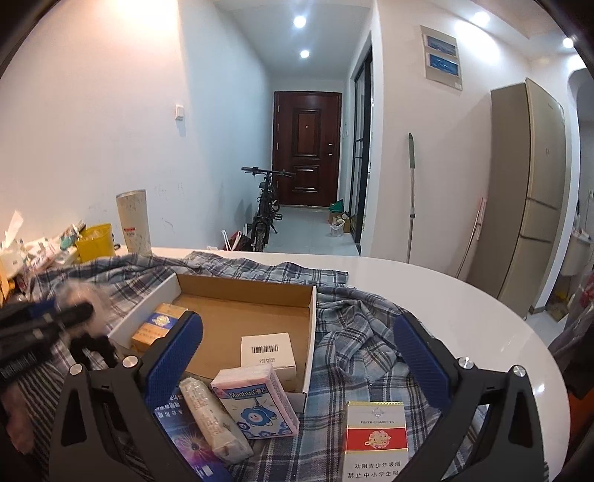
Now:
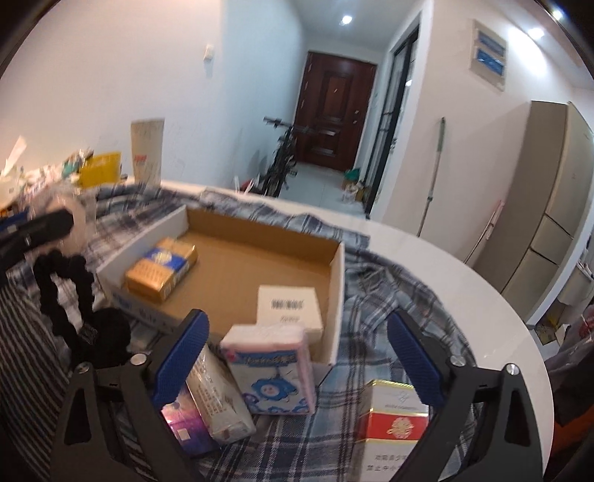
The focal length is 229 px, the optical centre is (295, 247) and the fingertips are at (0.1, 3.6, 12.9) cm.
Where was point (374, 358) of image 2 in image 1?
[352, 383]
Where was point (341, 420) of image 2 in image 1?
[326, 439]
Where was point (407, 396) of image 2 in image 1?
[382, 412]
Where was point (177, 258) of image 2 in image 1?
[173, 320]
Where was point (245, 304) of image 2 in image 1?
[232, 352]
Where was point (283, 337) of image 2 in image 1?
[255, 374]
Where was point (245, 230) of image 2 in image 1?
[230, 287]
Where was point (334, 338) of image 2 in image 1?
[306, 371]
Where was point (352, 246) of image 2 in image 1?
[330, 285]
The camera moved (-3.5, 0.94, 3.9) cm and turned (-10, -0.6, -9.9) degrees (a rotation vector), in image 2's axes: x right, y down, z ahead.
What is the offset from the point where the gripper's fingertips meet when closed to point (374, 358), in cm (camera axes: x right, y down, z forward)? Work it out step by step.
In image 1: (352, 383)
Lens distortion: too large to triangulate
Estimated depth ≈ 19.4 cm
Right of the camera ≈ 7.6 cm
Down from the camera ≈ 10.8 cm
Offset = (right, down, depth) − fingertips = (7.6, 10.8, 19.4) − (0.1, 3.6, 12.9) = (7.5, 7.2, 6.5) cm
Between the fingers? no
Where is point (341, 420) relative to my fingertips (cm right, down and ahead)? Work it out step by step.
In image 1: (326, 439)
Lens distortion: too large to triangulate
Estimated depth ≈ 14.2 cm
Right of the camera ≈ 3.7 cm
Down from the camera ≈ 13.9 cm
Offset = (right, down, depth) − fingertips = (3.7, 13.9, 14.2) − (0.1, 3.6, 12.9) = (3.6, 10.3, 1.3) cm
Between the fingers? no
